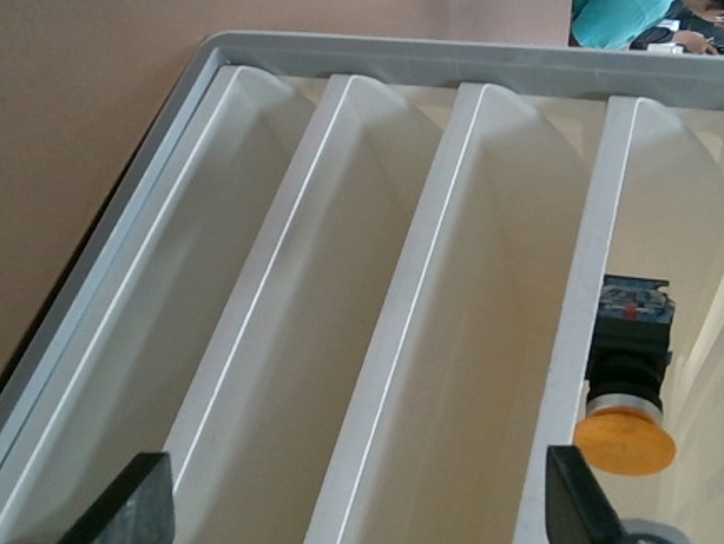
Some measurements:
(1) Suppose a toy car drives from the orange-capped switch at (626, 387) straight to the photo's left side. Does it have to cross the middle of the photo?
a) yes b) no
Solution: a)
(2) If the picture were rotated 270 degrees clockwise, would the orange-capped switch at (626, 387) appear below or above the slats at (367, 364)?
a) above b) below
Solution: a)
